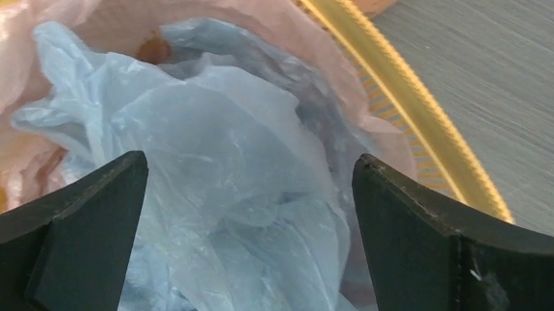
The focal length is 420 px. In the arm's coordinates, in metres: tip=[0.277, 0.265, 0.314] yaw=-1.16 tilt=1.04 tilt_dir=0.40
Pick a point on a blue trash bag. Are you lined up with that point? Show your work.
Blue trash bag: at (229, 114)
Going straight down, the gripper lands at: (244, 164)
Offset right in the picture ≈ -0.006 m
Offset up in the picture ≈ 0.020 m
Picture right, in the arm's axes = (cos(yaw), sin(yaw)) = (cos(-1.16), sin(-1.16)) = (0.399, -0.917)
Picture up, in the arm's axes = (-sin(yaw), cos(yaw)) = (0.917, 0.399)
Move = offset right × picture right + offset up × picture up = -0.006 × (0.399, -0.917) + 0.020 × (0.917, 0.399) = (0.016, 0.013) m
New position = tip + move = (0.277, 0.265) + (0.016, 0.013) = (0.293, 0.278) m
Length of the move = √(0.016² + 0.013²) = 0.021 m
Lined up (within 0.02 m)? 0.021 ≥ 0.02, so no
